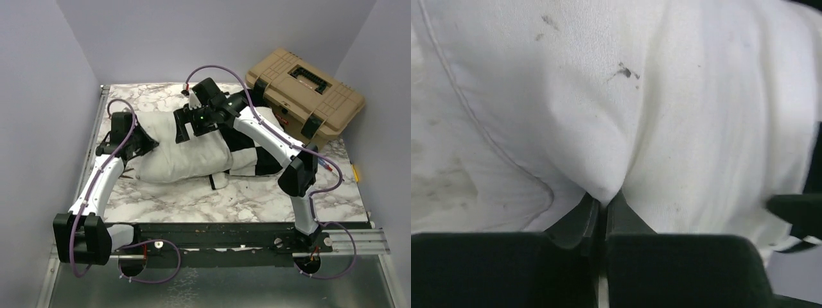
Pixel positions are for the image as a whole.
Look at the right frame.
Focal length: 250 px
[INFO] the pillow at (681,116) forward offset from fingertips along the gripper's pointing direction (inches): 1.6
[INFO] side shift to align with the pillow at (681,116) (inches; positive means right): +1.8
